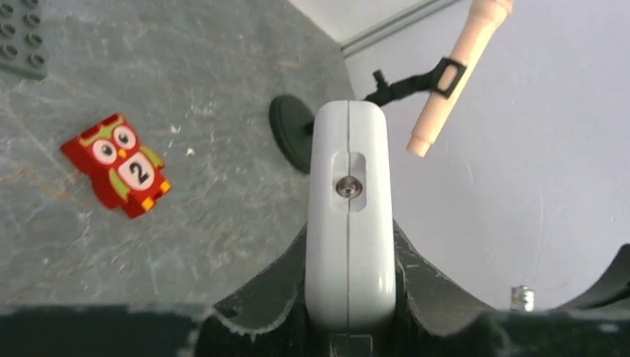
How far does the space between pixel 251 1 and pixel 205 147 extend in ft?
1.010

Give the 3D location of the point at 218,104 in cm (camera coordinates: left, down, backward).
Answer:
(10.4, -8.2, -48.5)

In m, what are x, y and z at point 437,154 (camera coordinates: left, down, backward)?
(-0.248, -0.049, -0.853)

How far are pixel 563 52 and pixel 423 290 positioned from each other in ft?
2.723

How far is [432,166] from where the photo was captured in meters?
0.857

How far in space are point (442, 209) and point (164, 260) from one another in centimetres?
61.0

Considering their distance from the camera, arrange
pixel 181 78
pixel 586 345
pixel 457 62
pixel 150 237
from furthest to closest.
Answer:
pixel 457 62 → pixel 181 78 → pixel 150 237 → pixel 586 345

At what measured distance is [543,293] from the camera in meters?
0.730

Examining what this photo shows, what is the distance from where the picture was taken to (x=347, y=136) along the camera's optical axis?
3.69 inches

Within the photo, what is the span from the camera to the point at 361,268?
8.2cm

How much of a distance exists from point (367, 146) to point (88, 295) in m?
0.265

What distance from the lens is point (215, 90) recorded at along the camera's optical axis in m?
0.490

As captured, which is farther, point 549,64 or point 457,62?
point 549,64

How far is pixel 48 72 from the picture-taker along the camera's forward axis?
12.78 inches

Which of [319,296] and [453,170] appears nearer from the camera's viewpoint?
[319,296]

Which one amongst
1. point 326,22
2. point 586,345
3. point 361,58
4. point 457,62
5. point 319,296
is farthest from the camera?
point 361,58

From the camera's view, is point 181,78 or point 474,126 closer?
point 181,78

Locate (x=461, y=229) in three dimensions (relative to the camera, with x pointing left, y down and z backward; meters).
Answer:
(-0.284, 0.099, -0.814)

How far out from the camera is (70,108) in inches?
12.98

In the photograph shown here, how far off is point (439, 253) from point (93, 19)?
68.4cm

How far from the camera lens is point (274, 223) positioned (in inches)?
19.48

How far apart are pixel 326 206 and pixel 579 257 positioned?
78.0cm

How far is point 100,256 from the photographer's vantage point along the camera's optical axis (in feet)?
1.009
